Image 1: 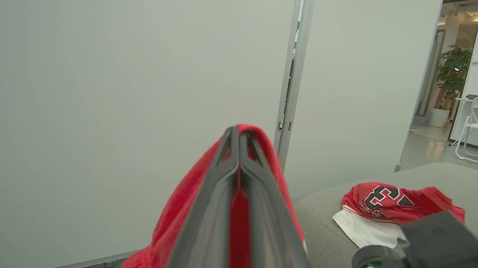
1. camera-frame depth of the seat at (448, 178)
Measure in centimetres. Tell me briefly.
81.8 cm or so.
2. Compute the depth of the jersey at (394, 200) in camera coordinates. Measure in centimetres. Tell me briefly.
Around 47.2 cm.
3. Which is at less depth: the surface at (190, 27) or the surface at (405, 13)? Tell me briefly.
The surface at (190, 27).
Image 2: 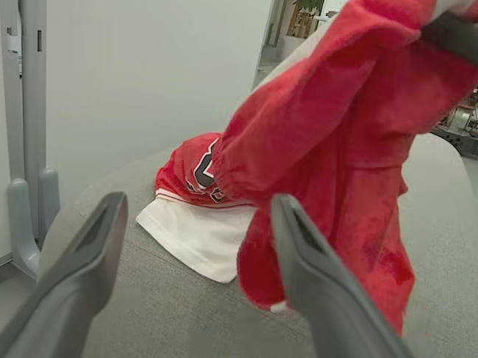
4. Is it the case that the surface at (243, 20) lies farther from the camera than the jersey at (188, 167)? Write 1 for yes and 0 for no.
1
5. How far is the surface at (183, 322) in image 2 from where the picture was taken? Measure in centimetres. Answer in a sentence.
The depth is 33.0 cm.
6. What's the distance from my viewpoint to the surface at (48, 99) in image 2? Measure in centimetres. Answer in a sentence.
The depth is 60.2 cm.
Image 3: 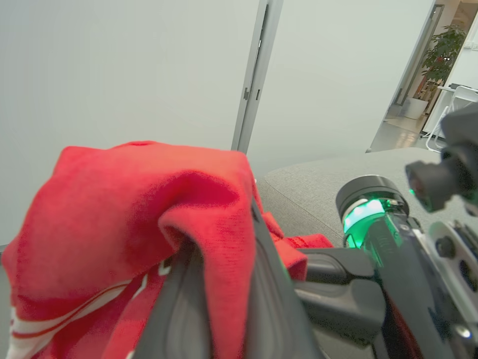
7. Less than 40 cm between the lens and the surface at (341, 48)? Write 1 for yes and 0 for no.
0
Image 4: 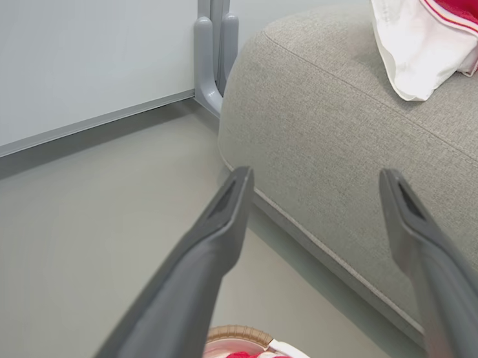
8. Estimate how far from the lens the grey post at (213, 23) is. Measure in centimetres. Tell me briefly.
Maybe 62.8 cm.
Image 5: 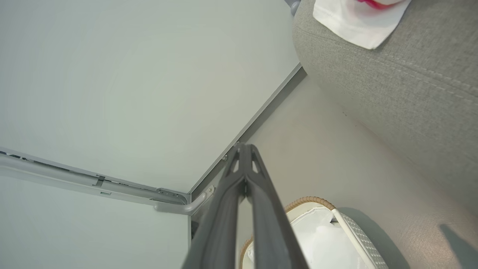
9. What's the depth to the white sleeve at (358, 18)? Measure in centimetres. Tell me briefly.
Around 20.3 cm.
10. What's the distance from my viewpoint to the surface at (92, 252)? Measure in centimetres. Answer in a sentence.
It's roughly 53.2 cm from the lens.
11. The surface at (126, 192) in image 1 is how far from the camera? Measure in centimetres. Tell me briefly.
60.4 cm.
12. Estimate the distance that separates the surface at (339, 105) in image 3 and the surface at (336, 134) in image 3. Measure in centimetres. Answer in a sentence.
They're about 14.6 cm apart.
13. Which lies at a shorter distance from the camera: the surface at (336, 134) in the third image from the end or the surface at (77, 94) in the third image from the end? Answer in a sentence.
I'd say the surface at (77, 94) in the third image from the end.
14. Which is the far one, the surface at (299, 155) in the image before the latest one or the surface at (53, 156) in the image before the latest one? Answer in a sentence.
The surface at (53, 156) in the image before the latest one is further away.
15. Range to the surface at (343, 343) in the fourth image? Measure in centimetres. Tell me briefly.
Depth: 41.0 cm.
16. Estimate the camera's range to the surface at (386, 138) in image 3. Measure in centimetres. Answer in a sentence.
Its depth is about 300.5 cm.
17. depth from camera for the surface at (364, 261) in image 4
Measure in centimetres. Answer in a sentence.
I'd estimate 35.2 cm.
